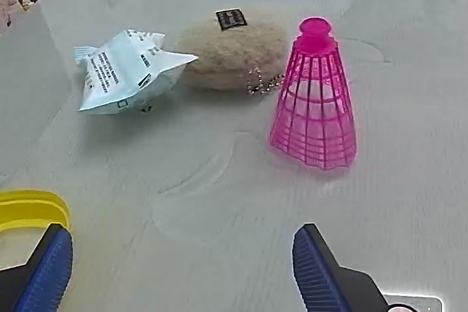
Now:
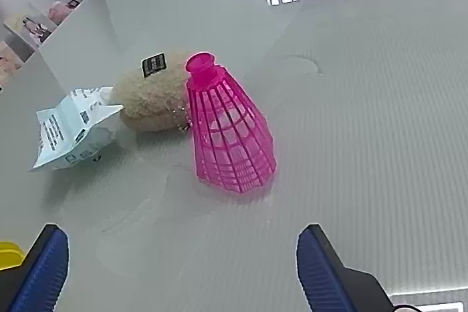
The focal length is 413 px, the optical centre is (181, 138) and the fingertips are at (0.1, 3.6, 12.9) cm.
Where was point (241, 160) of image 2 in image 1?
[333, 136]
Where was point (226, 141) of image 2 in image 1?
[324, 114]
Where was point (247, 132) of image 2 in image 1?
[343, 108]
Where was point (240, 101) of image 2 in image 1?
[341, 75]
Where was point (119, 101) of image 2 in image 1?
[189, 50]
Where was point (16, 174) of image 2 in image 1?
[37, 115]
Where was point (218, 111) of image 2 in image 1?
[324, 82]
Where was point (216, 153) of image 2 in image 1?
[308, 125]
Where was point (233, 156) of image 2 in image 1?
[328, 130]
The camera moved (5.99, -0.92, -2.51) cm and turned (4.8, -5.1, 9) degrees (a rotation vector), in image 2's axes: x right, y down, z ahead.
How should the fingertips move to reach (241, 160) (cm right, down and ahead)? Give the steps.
In image 1: (333, 136)
Lens distortion: small
With the camera's turn undone = (333, 136) rotated by (-4.8, 5.1, -9) degrees = (377, 143)
Shift in x = 377 − 241 = 136 px
Pixels from centre = 377 − 181 = 196 px
Depth = (focal length × move right − pixels from centre × move ahead) / shift = (413 × 5.99 − 196 × (-2.51)) / 136 = (2473.87 − (-491.96)) / 136 = 2965.83 / 136 = 21.8 cm
Right of the camera = (x − centre x) × depth / focal length = (241 − 181) × 21.8 / 413 = 3.2 cm
Down from the camera = (y − centre y) × depth / focal length = (160 − 138) × 21.8 / 413 = 1.2 cm
Offset = (right, down, depth) − fingertips = (3.2, 1.2, 21.8) − (0.1, 3.6, 12.9) = (3.1, -2.4, 8.9) cm
Between the fingers? no
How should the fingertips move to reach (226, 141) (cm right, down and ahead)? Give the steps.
In image 1: (324, 114)
Lens distortion: small
With the camera's turn undone = (324, 114) rotated by (-4.8, 5.1, -9) degrees = (363, 123)
Shift in x = 363 − 226 = 137 px
Pixels from centre = 363 − 181 = 182 px
Depth = (focal length × move right − pixels from centre × move ahead) / shift = (413 × 5.99 − 182 × (-2.51)) / 137 = (2473.87 − (-456.82)) / 137 = 2930.69 / 137 = 21.4 cm
Right of the camera = (x − centre x) × depth / focal length = (226 − 181) × 21.4 / 413 = 2.3 cm
Down from the camera = (y − centre y) × depth / focal length = (141 − 138) × 21.4 / 413 = 0.2 cm
Offset = (right, down, depth) − fingertips = (2.3, 0.2, 21.4) − (0.1, 3.6, 12.9) = (2.2, -3.4, 8.5) cm
Between the fingers? no
